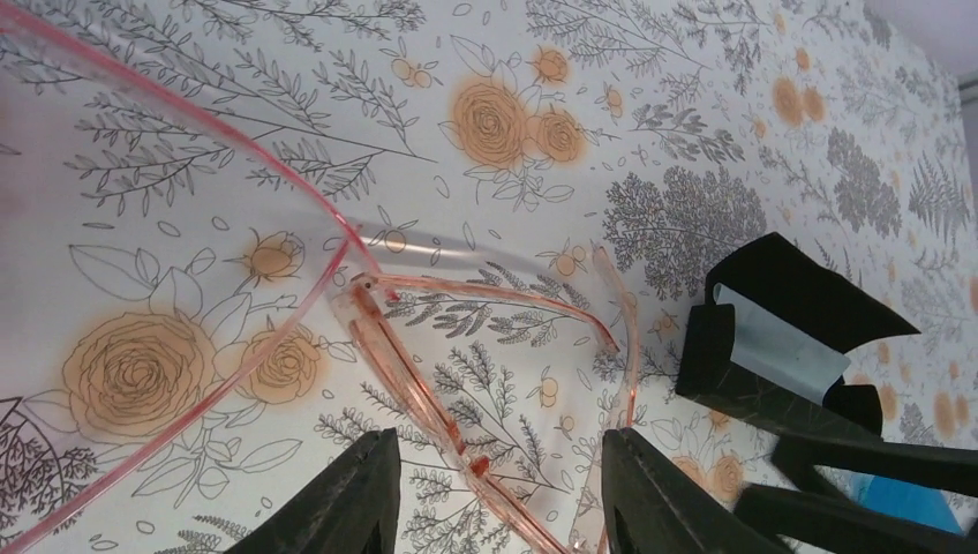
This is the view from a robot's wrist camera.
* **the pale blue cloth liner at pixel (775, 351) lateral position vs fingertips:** 176 mm to the right
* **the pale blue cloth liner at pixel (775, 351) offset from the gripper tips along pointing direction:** 196 mm
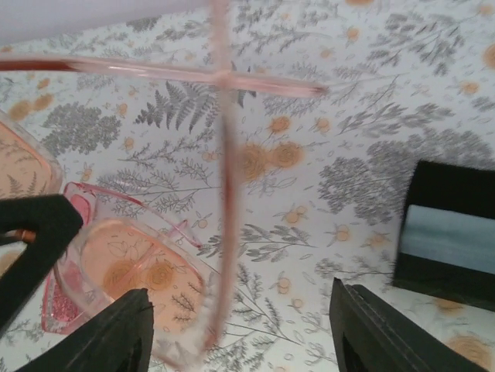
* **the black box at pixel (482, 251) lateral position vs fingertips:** 184 mm to the right
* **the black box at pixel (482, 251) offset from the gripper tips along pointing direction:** 147 mm
